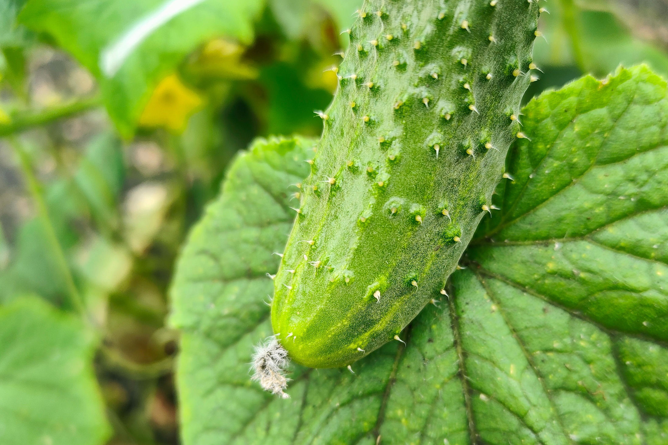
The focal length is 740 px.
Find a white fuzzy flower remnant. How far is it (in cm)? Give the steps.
Location: (271, 366)
Opposite edges: (266, 339), (276, 395)
Apparent span = √((276 − 266)² + (395 − 339)²) = 57 px
Actual span ≈ 1.1 cm
Distance = focal length × actual span ÷ apparent span = 740 × 1.1 ÷ 57 = 14.3 cm
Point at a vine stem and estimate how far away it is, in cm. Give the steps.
Location: (48, 224)
Opposite edges: (12, 137), (82, 315)
Apparent span = √((82 − 12)² + (315 − 137)²) = 191 px
Actual span ≈ 6.0 cm
Distance = focal length × actual span ÷ apparent span = 740 × 6.0 ÷ 191 = 23.2 cm
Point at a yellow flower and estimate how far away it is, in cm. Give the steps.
Location: (221, 60)
Opposite edges: (191, 56), (257, 70)
Apparent span = √((257 − 191)² + (70 − 56)²) = 67 px
Actual span ≈ 2.1 cm
Distance = focal length × actual span ÷ apparent span = 740 × 2.1 ÷ 67 = 23.2 cm
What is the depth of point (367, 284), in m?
0.138
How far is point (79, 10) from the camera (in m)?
0.182
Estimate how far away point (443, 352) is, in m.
0.154
